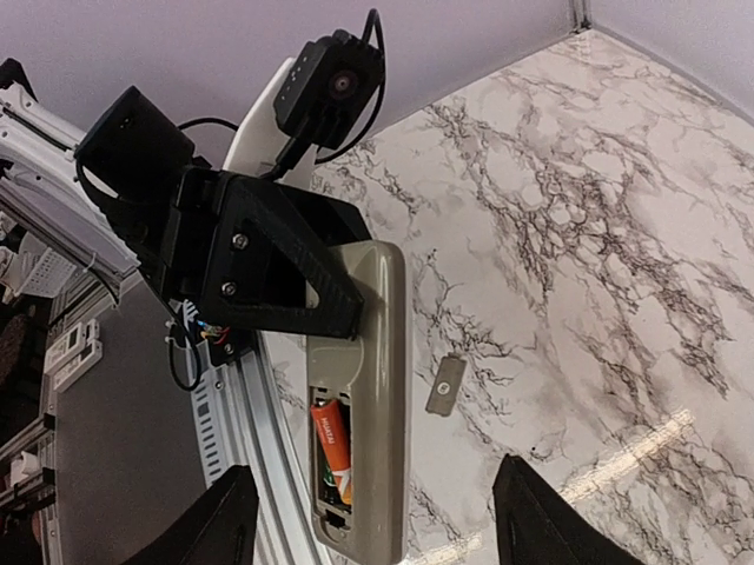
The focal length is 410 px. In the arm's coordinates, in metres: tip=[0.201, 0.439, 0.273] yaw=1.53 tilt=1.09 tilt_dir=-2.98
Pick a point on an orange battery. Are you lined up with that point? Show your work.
Orange battery: at (328, 420)
Where the gripper would land, going straight down: (487, 500)
Offset right in the image: about -0.030 m
Offset up in the image: about 0.027 m
Image right, in the arm's axes = (cos(yaw), sin(yaw)) = (cos(1.53), sin(1.53)) = (0.041, 0.999)
Image up, in the arm's axes = (-sin(yaw), cos(yaw)) = (-0.999, 0.041)
Move = offset right * image right + offset up * image up = -0.030 * (0.041, 0.999) + 0.027 * (-0.999, 0.041) = (-0.028, -0.029) m
Goal = tip + move = (0.201, 0.439) + (-0.028, -0.029) = (0.173, 0.410) m
Length of the move = sqrt((-0.028)^2 + (-0.029)^2) = 0.040 m
Lined up (within 0.02 m)? 0.040 >= 0.02, so no
